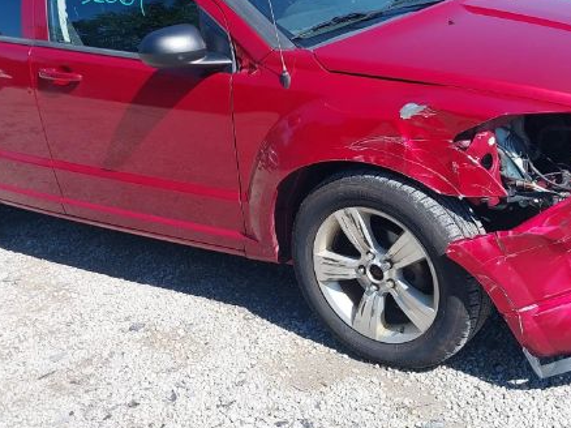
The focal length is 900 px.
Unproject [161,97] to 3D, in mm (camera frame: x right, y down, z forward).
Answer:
(-563, -528, 4053)

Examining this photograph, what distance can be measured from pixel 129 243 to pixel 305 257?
75.5 inches

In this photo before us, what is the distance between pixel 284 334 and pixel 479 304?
3.46 ft

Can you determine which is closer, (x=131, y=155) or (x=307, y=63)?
(x=307, y=63)

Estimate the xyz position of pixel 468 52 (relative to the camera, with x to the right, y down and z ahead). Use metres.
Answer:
(0.71, -0.62, 3.46)

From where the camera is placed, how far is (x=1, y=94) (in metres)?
4.76

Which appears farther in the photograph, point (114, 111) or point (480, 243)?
point (114, 111)

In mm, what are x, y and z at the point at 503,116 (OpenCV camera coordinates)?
(774, -345, 3183)

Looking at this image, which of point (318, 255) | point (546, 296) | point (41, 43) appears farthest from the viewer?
point (41, 43)

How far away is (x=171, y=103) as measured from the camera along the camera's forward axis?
4023 mm

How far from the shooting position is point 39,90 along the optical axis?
14.9ft

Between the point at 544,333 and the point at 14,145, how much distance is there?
2.99m

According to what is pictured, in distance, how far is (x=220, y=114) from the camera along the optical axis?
12.7ft

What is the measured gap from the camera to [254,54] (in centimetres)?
373

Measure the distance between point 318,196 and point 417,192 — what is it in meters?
0.43

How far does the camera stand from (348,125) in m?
3.43

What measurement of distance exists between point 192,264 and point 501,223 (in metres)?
2.02

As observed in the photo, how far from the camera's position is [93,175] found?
4.52 metres

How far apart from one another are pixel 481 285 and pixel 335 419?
2.52 ft

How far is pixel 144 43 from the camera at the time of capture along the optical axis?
12.1 feet

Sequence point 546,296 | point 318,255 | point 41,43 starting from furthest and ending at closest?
point 41,43 → point 318,255 → point 546,296

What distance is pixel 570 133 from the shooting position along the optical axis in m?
3.49

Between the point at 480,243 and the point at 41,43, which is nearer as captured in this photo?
the point at 480,243
